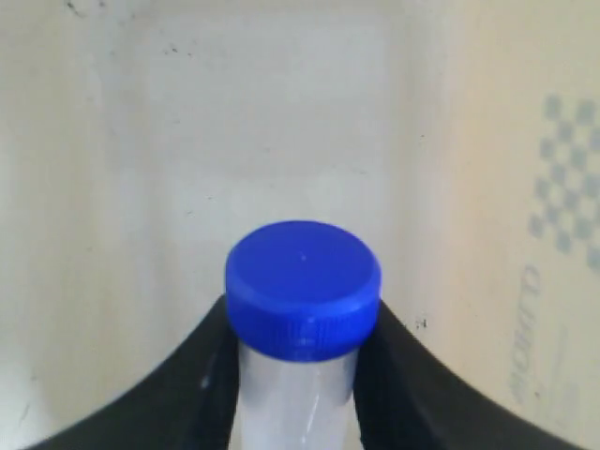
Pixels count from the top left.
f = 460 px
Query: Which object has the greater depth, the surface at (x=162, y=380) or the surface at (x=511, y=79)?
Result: I'd go with the surface at (x=511, y=79).
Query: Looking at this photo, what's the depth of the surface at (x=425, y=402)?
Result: About 6.9 cm from the camera.
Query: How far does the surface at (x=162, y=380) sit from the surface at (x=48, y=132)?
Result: That's roughly 14.1 cm.
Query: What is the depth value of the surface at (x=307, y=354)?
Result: The surface at (x=307, y=354) sits about 8.5 cm away.
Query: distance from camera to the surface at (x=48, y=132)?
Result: The depth is 18.0 cm.
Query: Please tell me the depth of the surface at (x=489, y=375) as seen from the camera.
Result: Somewhere near 23.5 cm.
